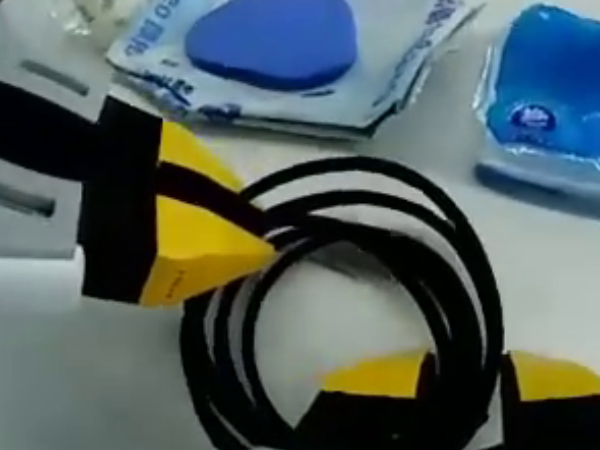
* **closer one (the spot at (x=411, y=159), the spot at (x=507, y=383)):** The spot at (x=507, y=383)
* **proximity winner the spot at (x=529, y=94) vs the spot at (x=161, y=104):** The spot at (x=529, y=94)
* **the spot at (x=302, y=192) z distance from camera:** 178mm
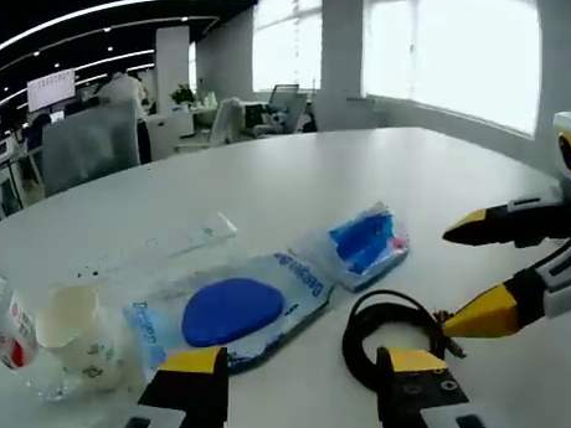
* **closer one (the spot at (x=387, y=321), the spot at (x=481, y=252)):** The spot at (x=387, y=321)
* **proximity winner the spot at (x=509, y=294) vs the spot at (x=118, y=132):** The spot at (x=509, y=294)
* **the spot at (x=261, y=76) z distance from camera:** 3878mm
